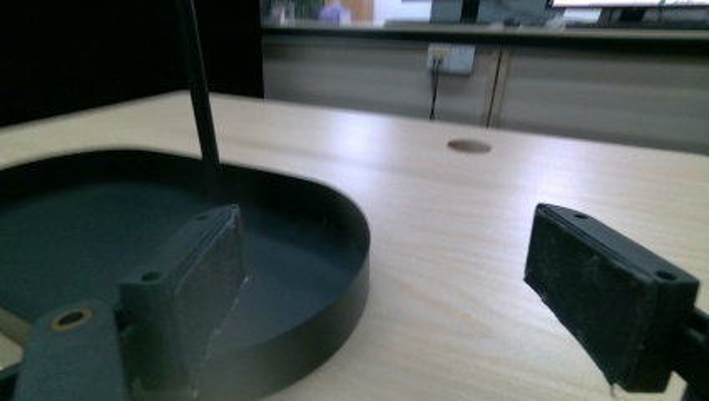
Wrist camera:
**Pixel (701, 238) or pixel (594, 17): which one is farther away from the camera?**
pixel (594, 17)

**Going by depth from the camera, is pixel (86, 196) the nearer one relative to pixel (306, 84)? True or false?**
true

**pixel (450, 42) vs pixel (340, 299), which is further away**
pixel (450, 42)

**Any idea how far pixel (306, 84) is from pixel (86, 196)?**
60.1 in

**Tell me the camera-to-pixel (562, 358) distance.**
6.4 in

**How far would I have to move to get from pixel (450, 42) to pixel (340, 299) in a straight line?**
53.4 in

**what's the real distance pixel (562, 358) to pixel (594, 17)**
58.6 in

